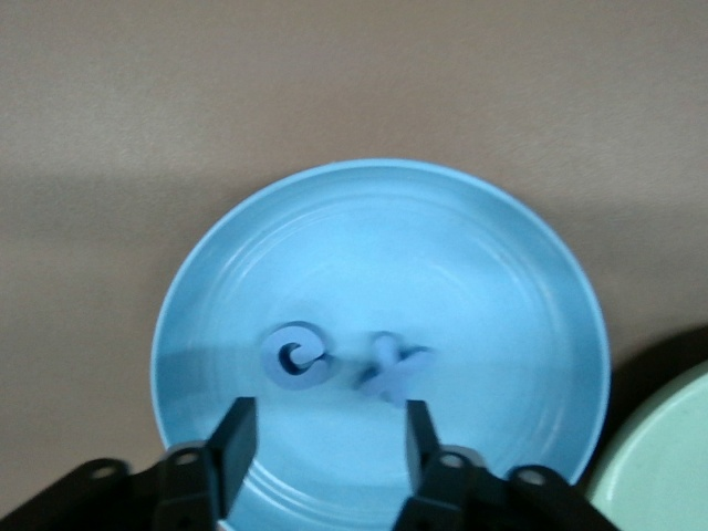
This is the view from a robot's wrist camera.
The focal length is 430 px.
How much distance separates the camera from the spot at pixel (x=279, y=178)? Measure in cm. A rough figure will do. ~19 centimeters.
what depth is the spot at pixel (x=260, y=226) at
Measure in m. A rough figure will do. ~0.18 meters.
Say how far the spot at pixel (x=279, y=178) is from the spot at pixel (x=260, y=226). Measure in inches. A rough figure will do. ~1 inch.
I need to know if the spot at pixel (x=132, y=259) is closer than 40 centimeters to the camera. Yes.
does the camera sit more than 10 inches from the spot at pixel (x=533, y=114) No.
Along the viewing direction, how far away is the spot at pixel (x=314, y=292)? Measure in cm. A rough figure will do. ~20 centimeters.
